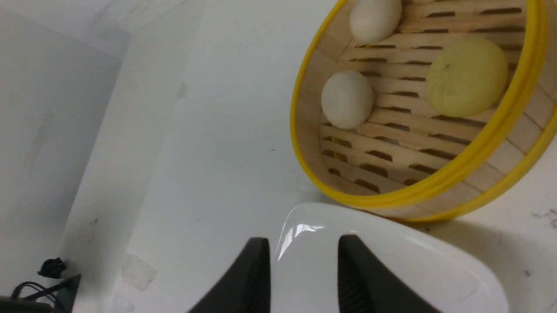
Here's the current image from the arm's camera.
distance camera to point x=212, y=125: 27.1 in
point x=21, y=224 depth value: 55.1 in
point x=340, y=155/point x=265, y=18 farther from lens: point x=265, y=18
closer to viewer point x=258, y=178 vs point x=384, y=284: point x=384, y=284
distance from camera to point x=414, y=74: 13.6 in
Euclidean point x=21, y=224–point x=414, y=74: 59.7 in
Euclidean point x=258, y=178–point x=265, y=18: 11.4 in
